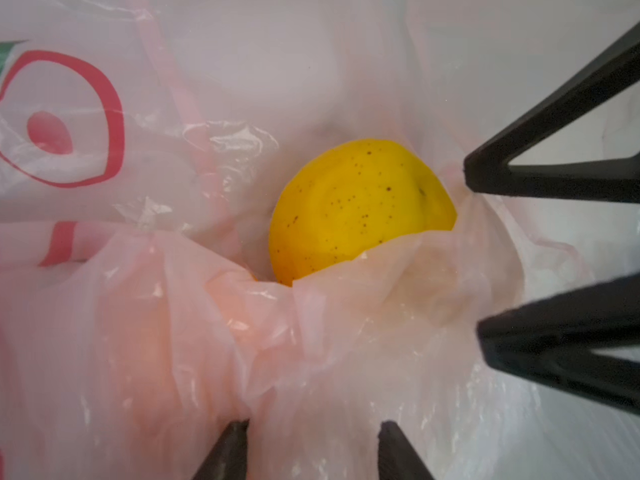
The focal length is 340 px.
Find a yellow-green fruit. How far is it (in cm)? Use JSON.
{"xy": [366, 195], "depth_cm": 11.1}
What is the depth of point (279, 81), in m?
0.177
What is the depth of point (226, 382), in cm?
8.8
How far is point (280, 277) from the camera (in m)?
0.128
